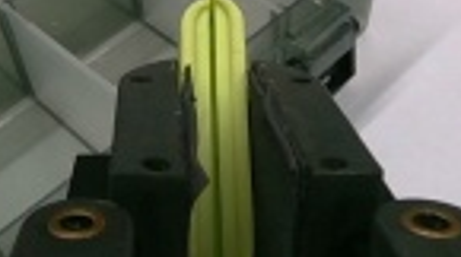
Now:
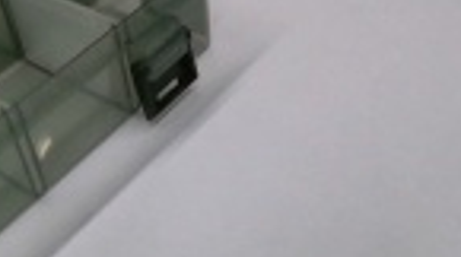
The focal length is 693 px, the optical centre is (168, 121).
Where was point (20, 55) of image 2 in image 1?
[137, 15]
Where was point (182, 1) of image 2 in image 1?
out of view
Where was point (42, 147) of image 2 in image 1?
hidden
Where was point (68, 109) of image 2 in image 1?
hidden
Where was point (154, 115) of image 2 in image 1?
hidden
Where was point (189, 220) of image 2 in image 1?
out of view
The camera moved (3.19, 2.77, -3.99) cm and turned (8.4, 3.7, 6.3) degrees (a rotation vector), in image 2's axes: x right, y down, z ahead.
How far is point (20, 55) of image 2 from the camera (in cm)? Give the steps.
In image 1: (137, 15)
Lens distortion: small
With the camera's turn undone = (137, 15) rotated by (-8.4, -3.7, -6.3) degrees = (87, 123)
Disparity in y = 123 - 55 = 68 px
Pixels from centre = 123 - 121 = 2 px
Depth = (focal length × move down - pixels from centre × move ahead) / disparity = (693 × 2.77 - 2 × (-3.99)) / 68 = (1919.61 - (-7.98)) / 68 = 1927.59 / 68 = 28.3 cm
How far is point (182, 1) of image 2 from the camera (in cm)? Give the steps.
In image 1: out of view, so can't triangulate
Depth ≈ 24.3 cm
